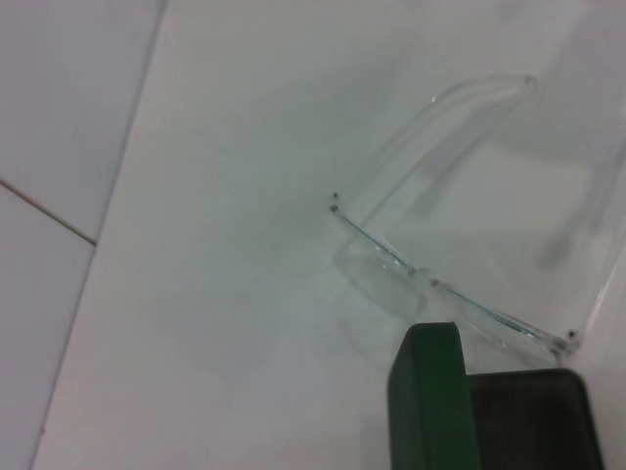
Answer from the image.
- point column 98, row 31 range from camera (centimeters): 49.9
- farther from lens, the lens at column 440, row 288 or point column 87, row 258: point column 87, row 258
